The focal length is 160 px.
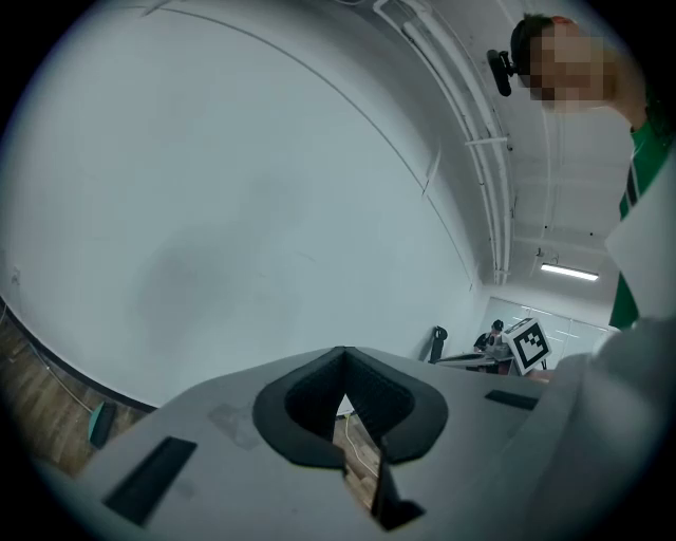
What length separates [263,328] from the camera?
0.680m

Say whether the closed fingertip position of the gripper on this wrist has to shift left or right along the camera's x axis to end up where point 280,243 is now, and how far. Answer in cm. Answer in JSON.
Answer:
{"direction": "left", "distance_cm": 27.0}

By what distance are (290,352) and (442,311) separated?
1.844 m

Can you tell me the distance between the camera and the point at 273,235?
0.649m

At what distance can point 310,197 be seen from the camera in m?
0.708

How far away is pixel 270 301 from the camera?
687 mm

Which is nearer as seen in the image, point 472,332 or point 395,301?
point 395,301

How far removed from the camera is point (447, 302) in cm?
183.6

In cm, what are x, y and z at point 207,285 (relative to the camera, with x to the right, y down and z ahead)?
(-52.9, 6.1, 53.0)

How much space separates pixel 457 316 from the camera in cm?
224.5

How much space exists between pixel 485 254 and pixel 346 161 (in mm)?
3711

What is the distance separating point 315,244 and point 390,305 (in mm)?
751

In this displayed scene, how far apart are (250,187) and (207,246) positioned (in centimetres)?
29.4

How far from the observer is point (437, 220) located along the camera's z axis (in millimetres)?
1373

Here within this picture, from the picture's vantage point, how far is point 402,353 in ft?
4.700

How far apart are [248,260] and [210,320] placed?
30.8 centimetres

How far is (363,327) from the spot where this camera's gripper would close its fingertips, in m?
1.003

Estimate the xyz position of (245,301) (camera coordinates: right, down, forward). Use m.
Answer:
(-0.407, 0.134, 0.624)

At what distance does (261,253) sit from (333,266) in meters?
0.365

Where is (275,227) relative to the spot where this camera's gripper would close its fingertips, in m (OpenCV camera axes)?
(-0.287, -0.239, 0.538)

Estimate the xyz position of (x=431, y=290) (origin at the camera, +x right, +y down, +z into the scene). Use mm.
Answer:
(938, 201, 1502)

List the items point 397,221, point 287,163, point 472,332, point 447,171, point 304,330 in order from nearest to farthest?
point 287,163
point 304,330
point 397,221
point 447,171
point 472,332

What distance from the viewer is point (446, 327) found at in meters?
1.999

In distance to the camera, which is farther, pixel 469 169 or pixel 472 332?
pixel 472 332

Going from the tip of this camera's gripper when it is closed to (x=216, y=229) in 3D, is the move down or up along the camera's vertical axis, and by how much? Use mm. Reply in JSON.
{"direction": "up", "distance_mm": 212}

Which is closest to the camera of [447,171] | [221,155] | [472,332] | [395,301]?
[221,155]

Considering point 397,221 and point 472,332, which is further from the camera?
point 472,332
